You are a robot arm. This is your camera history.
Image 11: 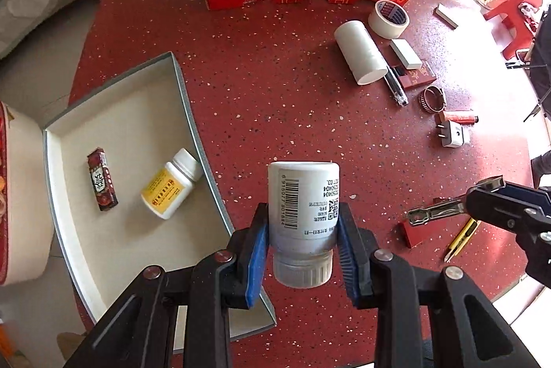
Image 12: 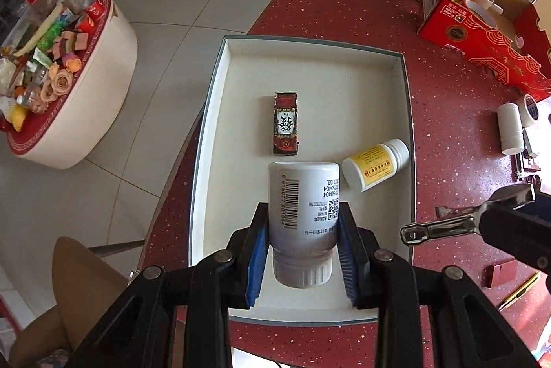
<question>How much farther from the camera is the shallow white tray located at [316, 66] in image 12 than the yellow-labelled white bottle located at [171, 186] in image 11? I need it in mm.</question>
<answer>90</answer>
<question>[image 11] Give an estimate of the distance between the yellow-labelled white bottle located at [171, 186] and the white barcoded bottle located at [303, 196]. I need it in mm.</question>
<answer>142</answer>
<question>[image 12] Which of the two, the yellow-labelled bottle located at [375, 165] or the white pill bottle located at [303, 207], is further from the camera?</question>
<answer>yellow-labelled bottle</answer>
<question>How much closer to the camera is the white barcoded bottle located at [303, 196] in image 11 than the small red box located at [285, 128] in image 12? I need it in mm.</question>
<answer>144</answer>
